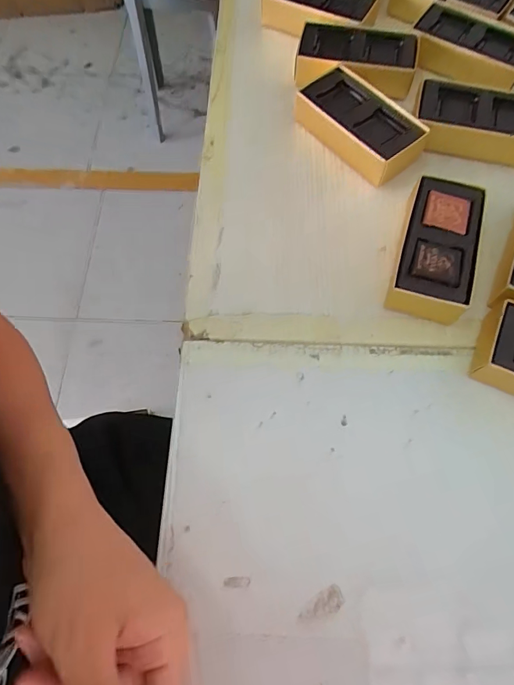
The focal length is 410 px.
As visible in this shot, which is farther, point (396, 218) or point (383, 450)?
point (396, 218)

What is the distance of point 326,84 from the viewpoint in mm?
388

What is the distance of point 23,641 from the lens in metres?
0.188

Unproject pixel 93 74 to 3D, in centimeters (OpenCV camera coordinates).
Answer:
(-63.6, -104.6, 160.7)

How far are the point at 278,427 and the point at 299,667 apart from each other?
14.1 cm

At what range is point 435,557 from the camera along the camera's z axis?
0.855 feet

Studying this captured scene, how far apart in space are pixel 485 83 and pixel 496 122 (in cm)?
6.5

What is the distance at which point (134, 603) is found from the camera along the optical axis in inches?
7.40

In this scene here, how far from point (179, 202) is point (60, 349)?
0.592 meters

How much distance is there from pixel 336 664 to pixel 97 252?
4.456ft

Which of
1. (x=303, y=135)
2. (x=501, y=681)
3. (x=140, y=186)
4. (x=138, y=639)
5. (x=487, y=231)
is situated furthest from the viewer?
(x=140, y=186)

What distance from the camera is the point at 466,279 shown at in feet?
0.986

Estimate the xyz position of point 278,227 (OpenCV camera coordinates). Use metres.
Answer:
(0.019, -0.102, 0.363)

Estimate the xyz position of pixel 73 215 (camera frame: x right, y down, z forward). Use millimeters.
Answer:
(-620, -429, 1392)

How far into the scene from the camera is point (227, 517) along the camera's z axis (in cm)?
27.3

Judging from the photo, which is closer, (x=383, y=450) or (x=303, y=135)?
(x=383, y=450)

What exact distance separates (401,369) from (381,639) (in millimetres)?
173

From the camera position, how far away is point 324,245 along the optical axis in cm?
35.3

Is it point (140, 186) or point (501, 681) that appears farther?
point (140, 186)

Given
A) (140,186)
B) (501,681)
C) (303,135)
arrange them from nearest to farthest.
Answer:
(501,681), (303,135), (140,186)

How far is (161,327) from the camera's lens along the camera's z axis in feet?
3.791

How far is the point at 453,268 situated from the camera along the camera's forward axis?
0.992 ft

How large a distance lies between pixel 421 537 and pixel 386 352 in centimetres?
12.8
